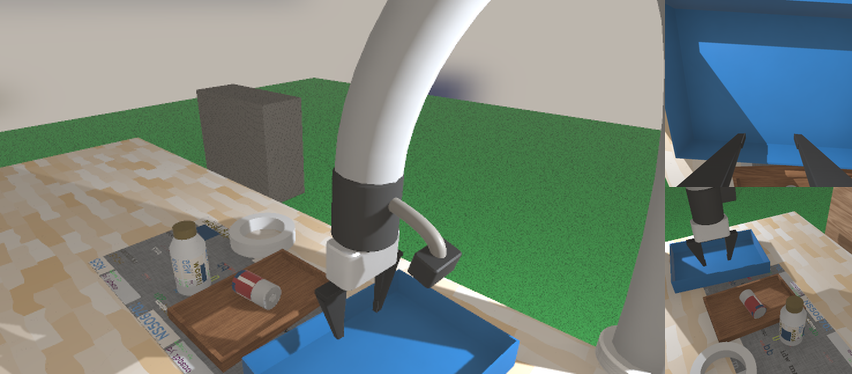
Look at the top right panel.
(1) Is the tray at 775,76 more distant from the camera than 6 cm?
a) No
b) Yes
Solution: b
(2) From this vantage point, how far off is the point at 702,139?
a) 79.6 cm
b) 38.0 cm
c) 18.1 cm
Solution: c
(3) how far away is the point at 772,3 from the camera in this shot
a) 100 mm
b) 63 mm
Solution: a
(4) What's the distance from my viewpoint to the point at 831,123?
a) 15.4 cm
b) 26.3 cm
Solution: a
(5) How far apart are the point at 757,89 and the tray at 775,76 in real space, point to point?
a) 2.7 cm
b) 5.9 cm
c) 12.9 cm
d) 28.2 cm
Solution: a
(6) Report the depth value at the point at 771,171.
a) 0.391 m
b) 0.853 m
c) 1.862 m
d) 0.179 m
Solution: d
